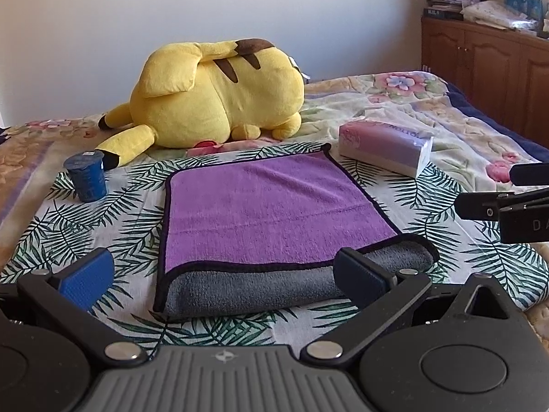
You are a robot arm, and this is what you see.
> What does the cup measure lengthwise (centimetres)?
I'd say 8.2 centimetres.
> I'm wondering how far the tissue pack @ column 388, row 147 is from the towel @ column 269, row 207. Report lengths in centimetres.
Around 23.0 centimetres, point to point.
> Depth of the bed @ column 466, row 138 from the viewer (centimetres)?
65.1 centimetres or so.
